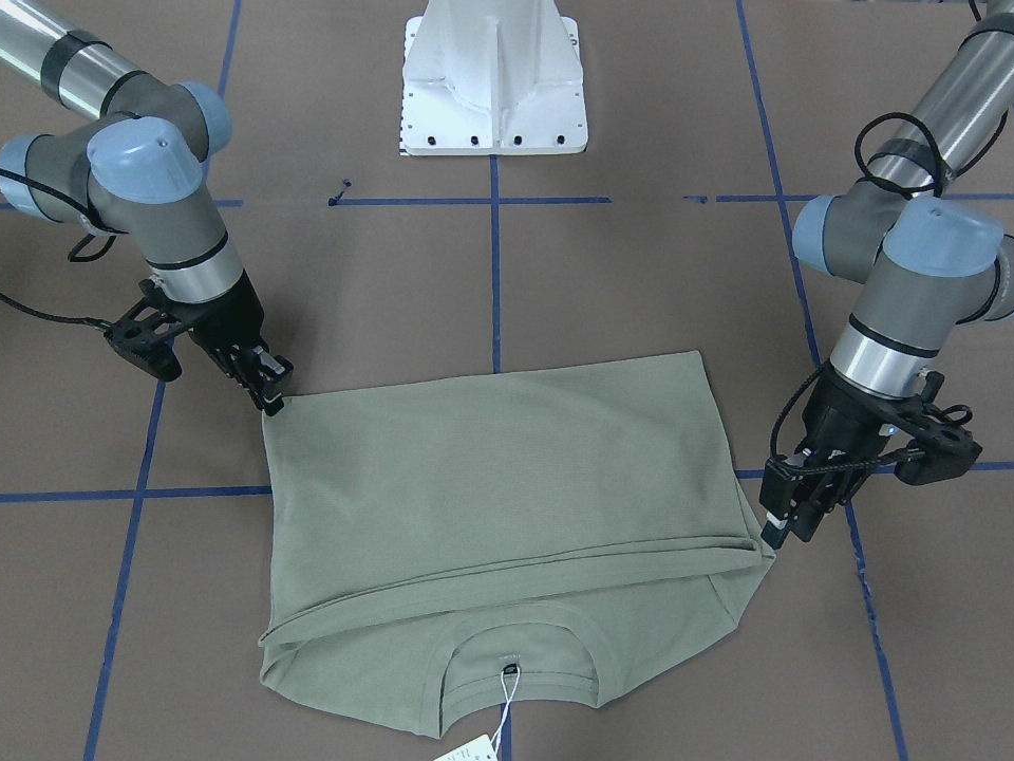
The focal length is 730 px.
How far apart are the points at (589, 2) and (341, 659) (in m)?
1.023
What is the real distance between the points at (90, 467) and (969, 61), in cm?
102.6
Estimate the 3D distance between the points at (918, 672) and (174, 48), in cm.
128.0
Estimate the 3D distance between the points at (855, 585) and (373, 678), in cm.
52.4
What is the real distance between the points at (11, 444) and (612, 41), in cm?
97.7
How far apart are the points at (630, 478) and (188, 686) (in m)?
0.502
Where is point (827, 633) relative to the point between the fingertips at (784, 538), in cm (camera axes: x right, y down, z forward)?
6.8, 11.6, 6.8
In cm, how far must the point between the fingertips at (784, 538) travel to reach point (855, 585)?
16.0
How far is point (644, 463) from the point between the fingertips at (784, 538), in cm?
17.6
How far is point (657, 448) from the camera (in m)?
0.827
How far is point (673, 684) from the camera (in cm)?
75.2
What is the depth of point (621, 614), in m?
0.775
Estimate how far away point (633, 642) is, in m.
0.759
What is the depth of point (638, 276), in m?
0.959
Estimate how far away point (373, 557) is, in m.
0.783
